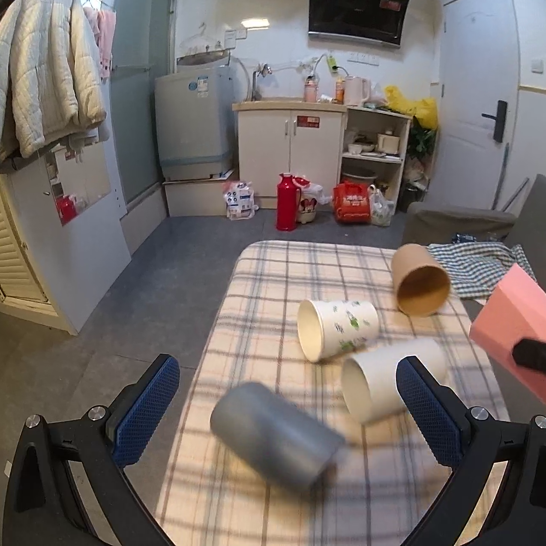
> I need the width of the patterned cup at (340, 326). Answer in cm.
5.8 cm.
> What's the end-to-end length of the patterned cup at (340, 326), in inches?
3.9 in.
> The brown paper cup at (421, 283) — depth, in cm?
40.8 cm.
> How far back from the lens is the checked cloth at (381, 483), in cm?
18.7 cm.
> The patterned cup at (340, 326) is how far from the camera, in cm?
27.8 cm.
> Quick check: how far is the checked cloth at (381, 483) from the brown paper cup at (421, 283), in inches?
12.7 in.
